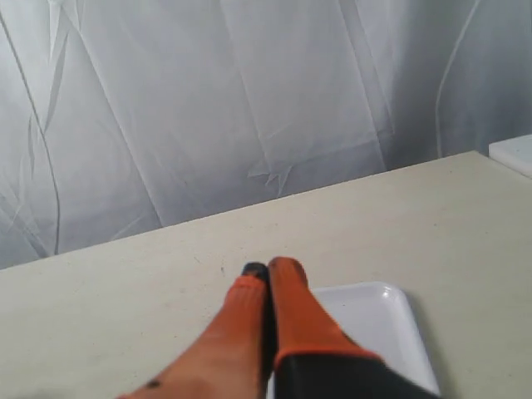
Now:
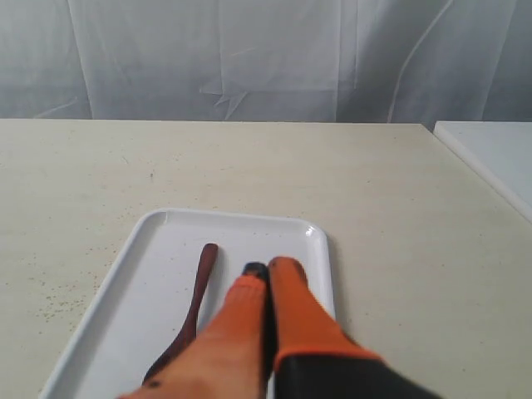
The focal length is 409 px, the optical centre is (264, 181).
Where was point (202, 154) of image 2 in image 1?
[264, 236]
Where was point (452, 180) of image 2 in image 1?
[524, 202]
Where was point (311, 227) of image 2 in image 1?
[387, 288]
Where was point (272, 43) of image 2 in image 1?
[303, 116]
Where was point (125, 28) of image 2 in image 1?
[173, 140]
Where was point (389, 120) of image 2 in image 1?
[440, 155]
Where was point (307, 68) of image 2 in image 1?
[343, 128]
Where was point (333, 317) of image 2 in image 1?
[434, 383]
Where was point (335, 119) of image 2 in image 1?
[384, 168]
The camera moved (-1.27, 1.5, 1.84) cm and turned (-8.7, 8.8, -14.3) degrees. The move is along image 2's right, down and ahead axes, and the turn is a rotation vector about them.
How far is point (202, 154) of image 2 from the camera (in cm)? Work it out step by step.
In image 1: (264, 236)
Lens distortion: small
Without the rotation = (264, 236) rotated by (8.7, -8.8, 14.3) degrees = (195, 165)
Disparity in y = 165 - 154 = 11 px
Pixels from centre = 165 - 181 = -16 px
Depth = (focal length * move down - pixels from centre * move ahead) / disparity = (409 * 1.5 - (-16) * 1.84) / 11 = (613.5 - (-29.44)) / 11 = 642.94 / 11 = 58.4 cm
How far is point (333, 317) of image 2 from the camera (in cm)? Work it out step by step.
In image 1: (434, 383)
Lens distortion: small
Without the rotation = (434, 383) rotated by (8.7, -8.8, 14.3) degrees = (315, 329)
Disparity in x = 315 - 333 = -18 px
Pixels from centre = 315 - 264 = 51 px
Depth = (focal length * move right - pixels from centre * move ahead) / disparity = (409 * (-1.27) - 51 * 1.84) / (-18) = (-519.43 - 93.84) / (-18) = -613.27 / (-18) = 34.1 cm
